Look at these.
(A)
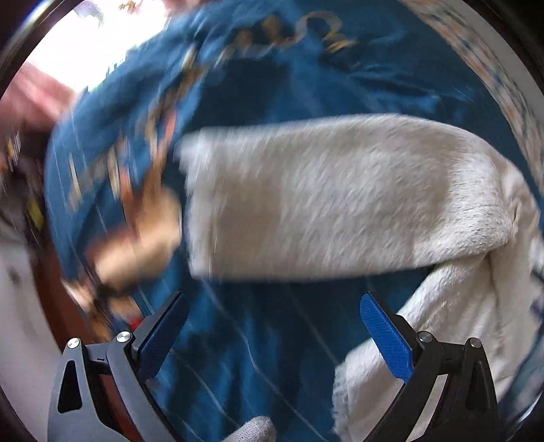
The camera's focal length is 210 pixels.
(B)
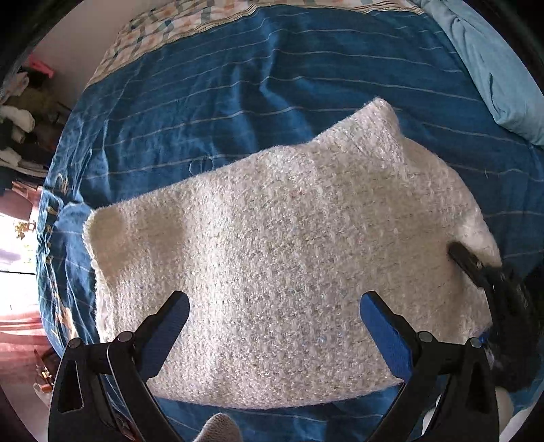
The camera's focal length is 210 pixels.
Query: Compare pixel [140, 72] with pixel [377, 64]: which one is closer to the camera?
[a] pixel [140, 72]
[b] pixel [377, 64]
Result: b
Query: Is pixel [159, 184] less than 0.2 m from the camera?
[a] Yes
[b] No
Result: b
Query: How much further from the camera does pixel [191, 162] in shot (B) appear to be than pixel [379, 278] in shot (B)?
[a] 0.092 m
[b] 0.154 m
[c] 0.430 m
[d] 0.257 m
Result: a
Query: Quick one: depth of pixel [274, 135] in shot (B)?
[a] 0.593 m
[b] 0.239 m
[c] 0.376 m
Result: b
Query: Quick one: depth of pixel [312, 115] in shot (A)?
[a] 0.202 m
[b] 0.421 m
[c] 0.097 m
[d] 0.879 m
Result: a
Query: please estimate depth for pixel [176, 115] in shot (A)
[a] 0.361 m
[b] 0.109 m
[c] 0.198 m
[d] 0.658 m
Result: c
